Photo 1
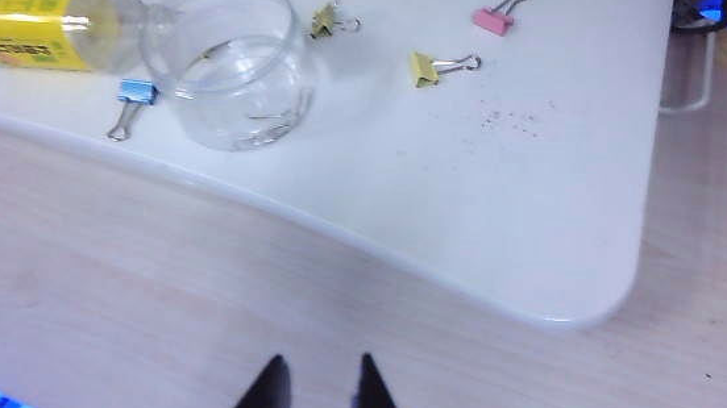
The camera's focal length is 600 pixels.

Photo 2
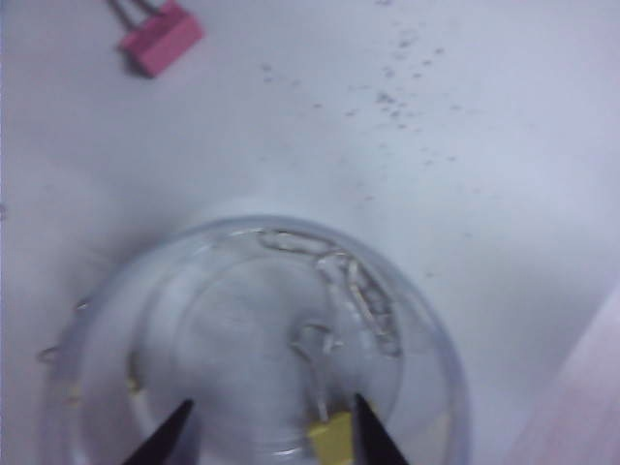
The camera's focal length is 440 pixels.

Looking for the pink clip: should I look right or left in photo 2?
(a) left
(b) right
(a)
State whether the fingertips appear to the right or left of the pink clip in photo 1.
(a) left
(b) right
(a)
